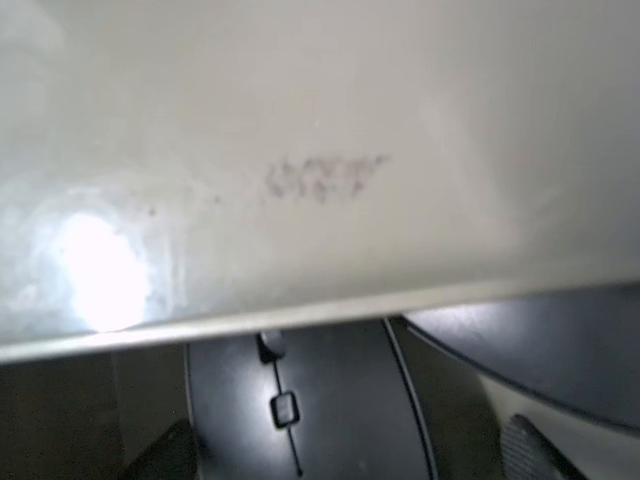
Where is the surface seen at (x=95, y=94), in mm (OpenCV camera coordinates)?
(-42, -25, 68)

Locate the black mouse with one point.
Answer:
(315, 456)

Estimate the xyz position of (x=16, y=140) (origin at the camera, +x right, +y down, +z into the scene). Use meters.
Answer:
(-0.057, -0.017, 0.068)

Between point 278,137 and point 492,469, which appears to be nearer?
point 278,137

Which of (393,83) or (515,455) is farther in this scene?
(515,455)

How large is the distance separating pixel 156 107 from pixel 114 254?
26 millimetres

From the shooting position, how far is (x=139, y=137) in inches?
2.51

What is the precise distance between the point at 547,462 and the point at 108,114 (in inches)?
4.40

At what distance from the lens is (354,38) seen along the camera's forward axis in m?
0.06

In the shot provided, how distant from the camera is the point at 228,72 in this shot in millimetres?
64

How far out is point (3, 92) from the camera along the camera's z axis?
0.07m

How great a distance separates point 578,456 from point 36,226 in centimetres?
12.9

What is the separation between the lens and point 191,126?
0.06 metres

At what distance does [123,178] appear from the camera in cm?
6.2

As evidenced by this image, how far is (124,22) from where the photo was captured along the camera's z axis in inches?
2.80

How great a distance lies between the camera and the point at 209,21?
68 millimetres
